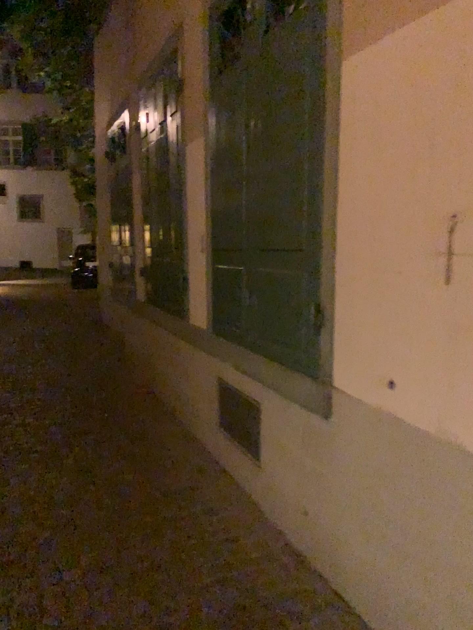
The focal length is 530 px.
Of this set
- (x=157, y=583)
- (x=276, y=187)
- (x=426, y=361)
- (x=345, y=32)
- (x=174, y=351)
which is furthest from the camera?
(x=174, y=351)

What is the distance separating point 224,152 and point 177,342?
5.90 feet

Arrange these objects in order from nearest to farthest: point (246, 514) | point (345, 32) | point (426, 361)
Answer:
point (426, 361) → point (345, 32) → point (246, 514)

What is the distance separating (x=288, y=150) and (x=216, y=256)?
3.71 feet

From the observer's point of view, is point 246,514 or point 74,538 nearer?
point 74,538

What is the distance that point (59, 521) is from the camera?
284 cm

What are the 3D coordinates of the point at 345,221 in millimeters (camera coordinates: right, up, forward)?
(440, 348, 2119)

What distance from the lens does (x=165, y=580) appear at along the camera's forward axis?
2332 mm

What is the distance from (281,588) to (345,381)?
935 mm

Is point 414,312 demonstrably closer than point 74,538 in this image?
Yes

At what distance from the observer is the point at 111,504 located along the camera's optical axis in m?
3.00

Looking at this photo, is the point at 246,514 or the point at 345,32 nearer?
the point at 345,32

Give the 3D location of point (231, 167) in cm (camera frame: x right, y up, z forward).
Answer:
(-2, 85, 318)

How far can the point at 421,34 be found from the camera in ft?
5.38

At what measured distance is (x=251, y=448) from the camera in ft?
10.3

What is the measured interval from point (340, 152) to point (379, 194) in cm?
35

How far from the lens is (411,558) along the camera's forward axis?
182cm

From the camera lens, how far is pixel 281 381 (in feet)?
8.57

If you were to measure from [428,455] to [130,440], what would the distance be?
269 centimetres

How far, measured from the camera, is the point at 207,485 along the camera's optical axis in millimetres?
3203

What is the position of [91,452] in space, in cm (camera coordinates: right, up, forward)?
(-102, -102, 373)

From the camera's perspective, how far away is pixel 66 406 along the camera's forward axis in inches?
185

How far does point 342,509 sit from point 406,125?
5.02ft
